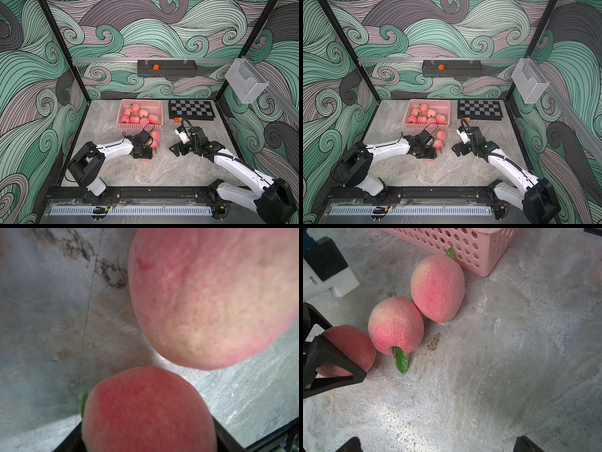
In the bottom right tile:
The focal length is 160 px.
Aligning the claw with the pink basket @ <478, 267> in the tool frame takes 6.1 centimetres right and 9.4 centimetres up.
The fingertips would draw level with the pink basket @ <478, 267> after a forward move of 19.1 centimetres.
For the TCP to aim directly at the leafed peach @ <395, 324>, the required in-plane correction is 4.7 centimetres left and 3.5 centimetres up.
Ignoring sideways offset, the leafed peach @ <395, 324> is ahead of the fingertips along the gripper's pointing direction by 12.2 centimetres.
